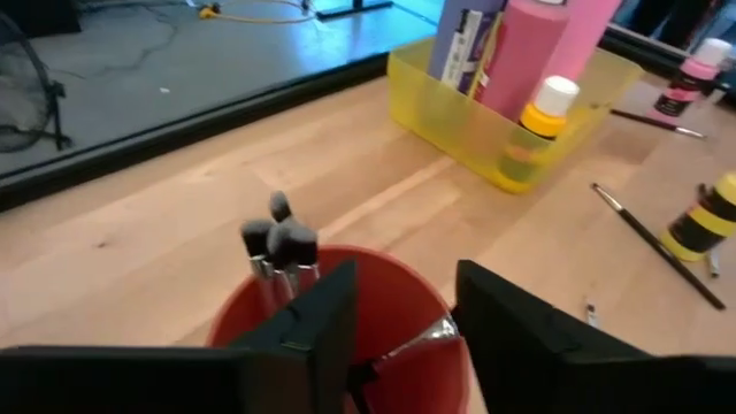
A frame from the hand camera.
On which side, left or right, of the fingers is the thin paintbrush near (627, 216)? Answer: Right
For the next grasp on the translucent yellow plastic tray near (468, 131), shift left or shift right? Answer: Right
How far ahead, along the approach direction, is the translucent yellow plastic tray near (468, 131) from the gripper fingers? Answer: 24.0 centimeters
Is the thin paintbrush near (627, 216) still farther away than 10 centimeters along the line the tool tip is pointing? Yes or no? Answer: Yes
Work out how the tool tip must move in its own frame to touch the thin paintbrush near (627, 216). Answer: Right: 22.3 centimeters, down: 6.5 centimeters, forward: 21.9 centimeters
